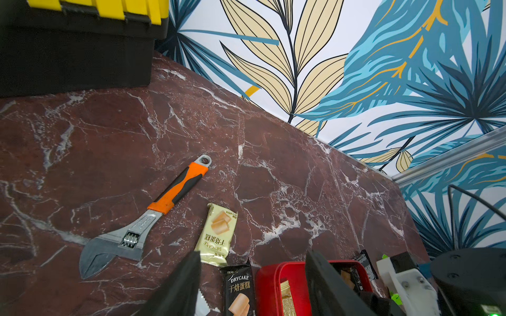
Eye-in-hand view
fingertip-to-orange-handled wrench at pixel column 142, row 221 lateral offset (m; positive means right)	-0.139
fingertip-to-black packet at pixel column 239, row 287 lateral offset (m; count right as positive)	-0.016
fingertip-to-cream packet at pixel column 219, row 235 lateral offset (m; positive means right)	-0.047
